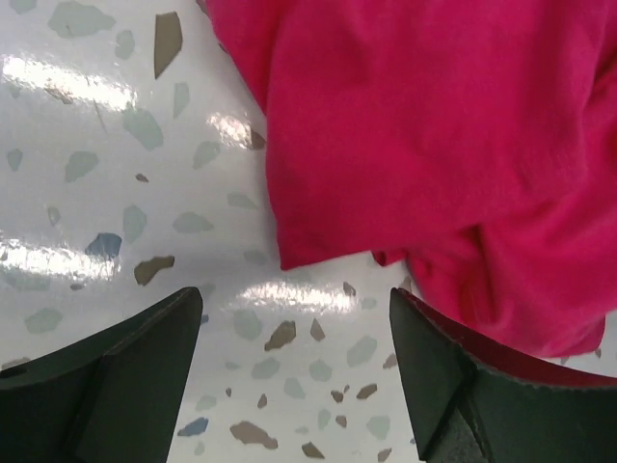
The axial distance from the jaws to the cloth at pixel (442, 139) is 0.061 metres.
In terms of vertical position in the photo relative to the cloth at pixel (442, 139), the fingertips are further down.
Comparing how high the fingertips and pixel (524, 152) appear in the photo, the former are lower.
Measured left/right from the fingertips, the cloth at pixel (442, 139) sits 0.065 metres right.
